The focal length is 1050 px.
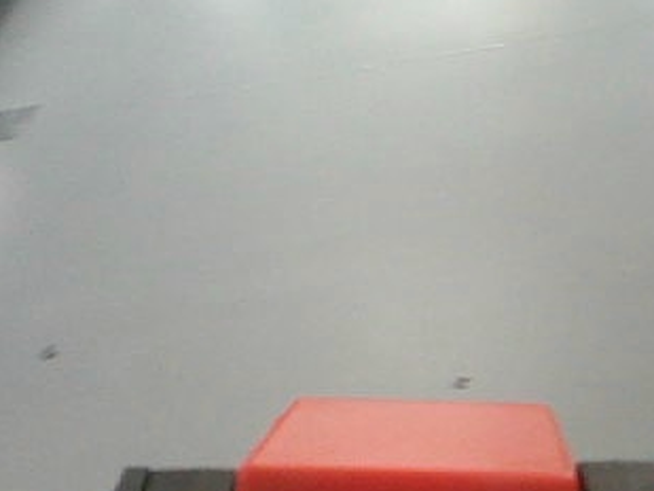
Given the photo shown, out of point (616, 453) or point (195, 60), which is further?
point (195, 60)

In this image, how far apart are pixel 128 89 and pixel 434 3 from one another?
71.3 centimetres

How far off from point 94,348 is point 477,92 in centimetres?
85.0

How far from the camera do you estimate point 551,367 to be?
57.49 inches

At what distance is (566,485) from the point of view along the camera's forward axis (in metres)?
0.104

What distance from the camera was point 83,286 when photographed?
6.272 feet

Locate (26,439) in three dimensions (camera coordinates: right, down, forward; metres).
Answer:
(-0.464, 0.301, 1.670)

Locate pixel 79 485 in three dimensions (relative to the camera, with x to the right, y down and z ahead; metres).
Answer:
(-0.360, 0.352, 1.566)

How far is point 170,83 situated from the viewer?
93.13 inches

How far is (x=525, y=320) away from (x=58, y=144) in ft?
3.960

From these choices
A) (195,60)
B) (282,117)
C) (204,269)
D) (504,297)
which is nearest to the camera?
(504,297)

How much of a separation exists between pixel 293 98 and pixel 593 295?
34.45 inches

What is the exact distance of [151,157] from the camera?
2.161 metres

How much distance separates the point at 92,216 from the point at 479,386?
92.8 cm

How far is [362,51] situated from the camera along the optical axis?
2.226 metres

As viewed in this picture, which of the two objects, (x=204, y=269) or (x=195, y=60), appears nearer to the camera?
(x=204, y=269)

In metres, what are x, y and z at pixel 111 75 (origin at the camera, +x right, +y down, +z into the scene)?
(-0.496, -0.394, 2.475)

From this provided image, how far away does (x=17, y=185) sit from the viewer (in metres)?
2.240

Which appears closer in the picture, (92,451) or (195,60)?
(92,451)

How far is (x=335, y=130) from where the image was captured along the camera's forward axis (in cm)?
204.5

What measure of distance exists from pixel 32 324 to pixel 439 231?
0.731m

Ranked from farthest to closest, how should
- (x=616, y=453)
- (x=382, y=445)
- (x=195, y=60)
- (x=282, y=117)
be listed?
(x=195, y=60) → (x=282, y=117) → (x=616, y=453) → (x=382, y=445)

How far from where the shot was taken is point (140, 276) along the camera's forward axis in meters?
1.886
